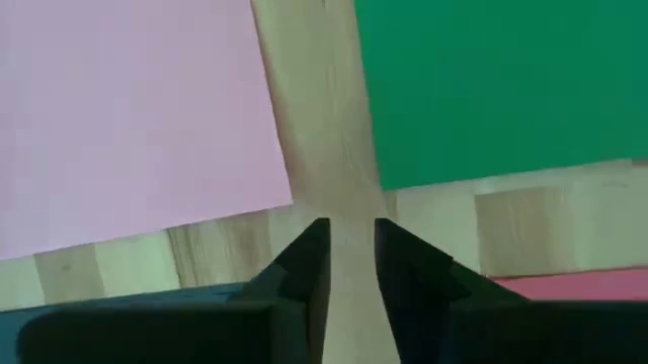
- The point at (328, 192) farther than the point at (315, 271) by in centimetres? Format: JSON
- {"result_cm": 9.9}
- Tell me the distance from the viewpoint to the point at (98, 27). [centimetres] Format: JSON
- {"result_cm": 17.7}
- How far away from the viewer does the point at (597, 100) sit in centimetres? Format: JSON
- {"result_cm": 14.6}
